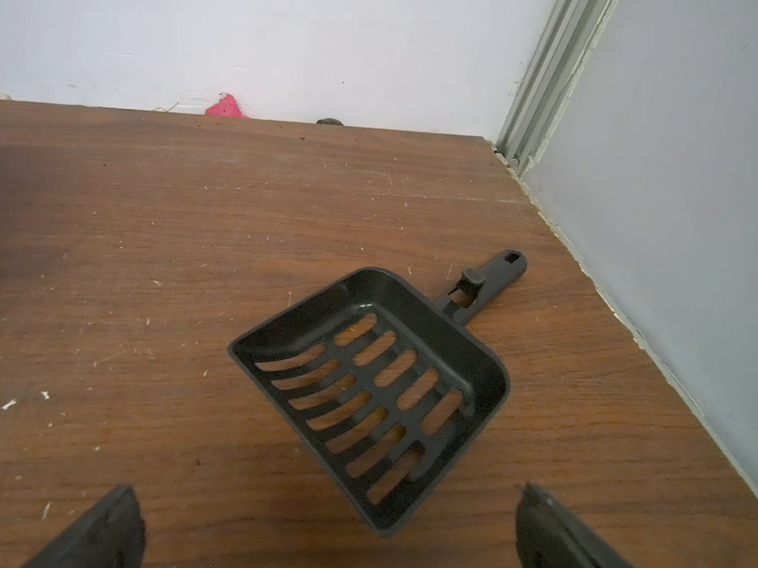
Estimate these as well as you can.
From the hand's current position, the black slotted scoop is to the right.
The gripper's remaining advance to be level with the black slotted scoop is 112 mm.
